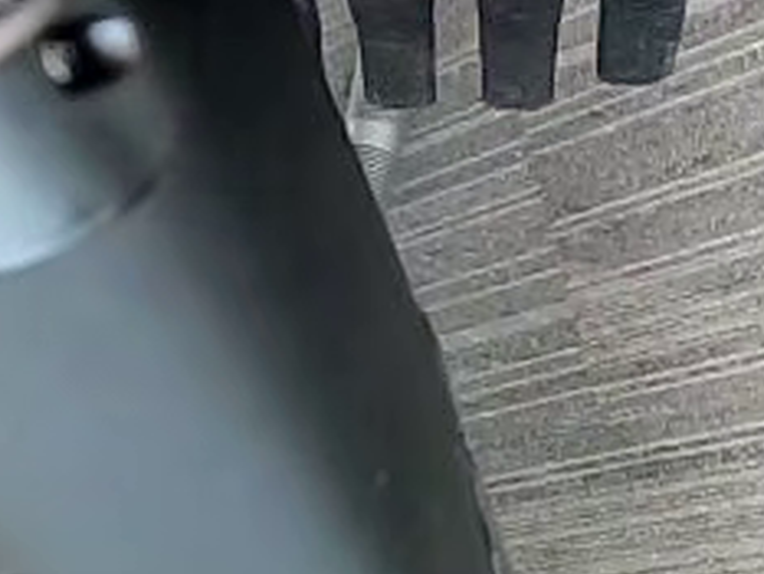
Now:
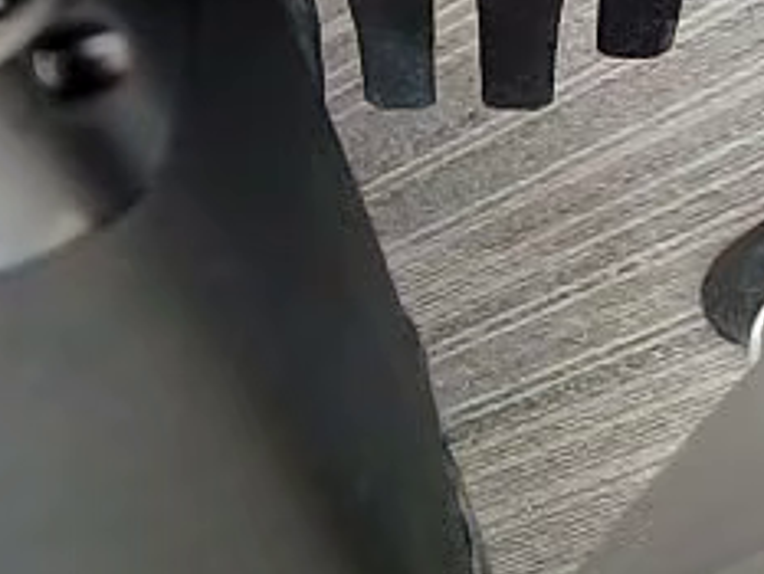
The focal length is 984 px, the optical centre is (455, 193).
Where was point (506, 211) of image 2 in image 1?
[729, 258]
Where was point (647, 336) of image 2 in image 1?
out of view
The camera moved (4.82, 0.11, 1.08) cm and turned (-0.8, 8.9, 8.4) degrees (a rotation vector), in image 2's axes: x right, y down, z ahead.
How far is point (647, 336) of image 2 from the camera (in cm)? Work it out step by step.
Same point in image 1: out of view, so can't triangulate
Depth by eye ≈ 61.4 cm
